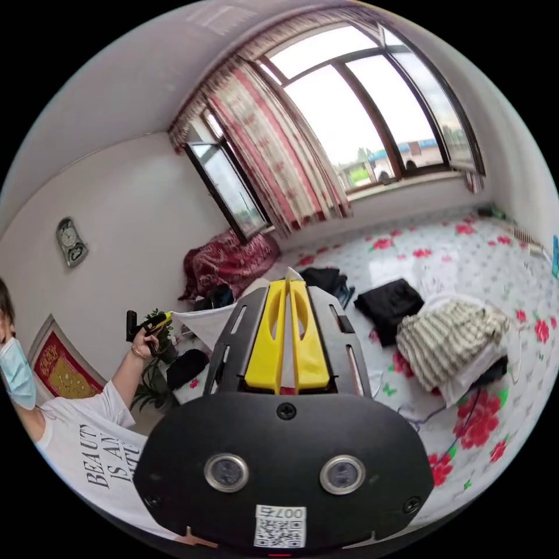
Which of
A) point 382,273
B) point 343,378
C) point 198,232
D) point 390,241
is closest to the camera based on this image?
point 343,378

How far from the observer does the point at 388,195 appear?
1.127m

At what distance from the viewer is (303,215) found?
154.5 centimetres

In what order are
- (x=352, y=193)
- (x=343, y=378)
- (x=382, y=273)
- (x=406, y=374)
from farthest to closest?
(x=352, y=193), (x=382, y=273), (x=406, y=374), (x=343, y=378)

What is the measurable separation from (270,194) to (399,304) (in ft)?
4.954

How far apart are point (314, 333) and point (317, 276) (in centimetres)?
67.9

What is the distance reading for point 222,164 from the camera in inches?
61.26

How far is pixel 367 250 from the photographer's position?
1140 mm

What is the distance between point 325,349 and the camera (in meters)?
0.069

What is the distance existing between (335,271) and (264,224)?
1449 mm

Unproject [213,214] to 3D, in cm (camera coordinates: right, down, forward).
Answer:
(-82.1, -88.5, 182.3)

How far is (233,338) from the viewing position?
0.245 ft

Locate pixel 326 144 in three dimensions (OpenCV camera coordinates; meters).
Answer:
(0.466, -1.403, 1.216)

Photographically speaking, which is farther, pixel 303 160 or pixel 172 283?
pixel 172 283

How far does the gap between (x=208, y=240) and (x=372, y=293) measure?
69.75 inches

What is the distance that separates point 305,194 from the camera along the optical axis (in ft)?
4.636

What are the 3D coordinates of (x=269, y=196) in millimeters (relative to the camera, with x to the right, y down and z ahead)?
(-104, -918, 1533)

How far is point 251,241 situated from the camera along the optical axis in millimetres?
1780

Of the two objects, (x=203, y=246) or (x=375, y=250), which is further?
(x=203, y=246)

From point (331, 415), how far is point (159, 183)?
221.4cm

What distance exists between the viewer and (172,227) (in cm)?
147.1

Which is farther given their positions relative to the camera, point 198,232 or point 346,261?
point 198,232

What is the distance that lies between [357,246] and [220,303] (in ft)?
3.731
